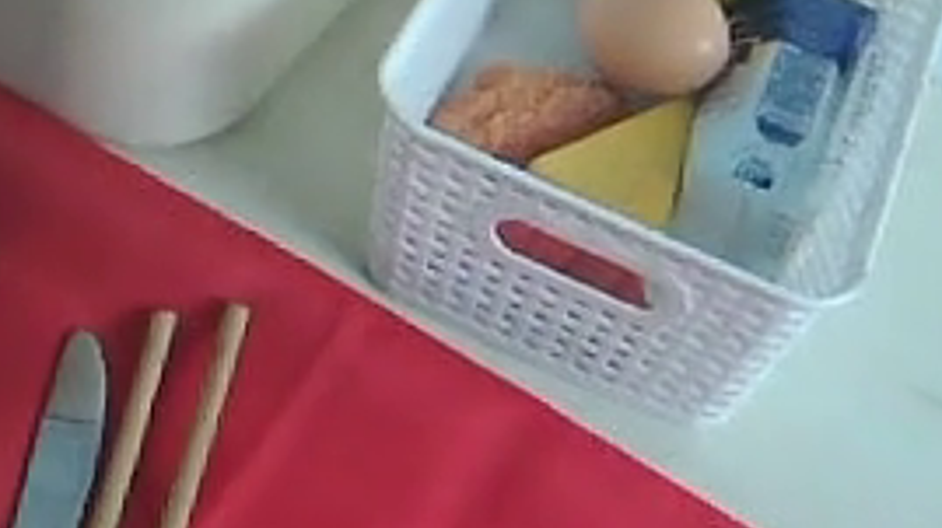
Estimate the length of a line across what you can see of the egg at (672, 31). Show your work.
Actual span ≈ 4.9 cm
Edges: (579, 31), (726, 31)
Span in pixels = 726 − 579 = 147 px
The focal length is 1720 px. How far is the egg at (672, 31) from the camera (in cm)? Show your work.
Depth = focal length × actual span ÷ span in pixels = 1720 × 4.9 ÷ 147 = 57.3 cm
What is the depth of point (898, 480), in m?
0.554
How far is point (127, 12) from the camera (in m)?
0.484
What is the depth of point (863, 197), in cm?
51.3
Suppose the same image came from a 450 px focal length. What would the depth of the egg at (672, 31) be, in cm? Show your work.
Depth = focal length × actual span ÷ span in pixels = 450 × 4.9 ÷ 147 = 15.0 cm
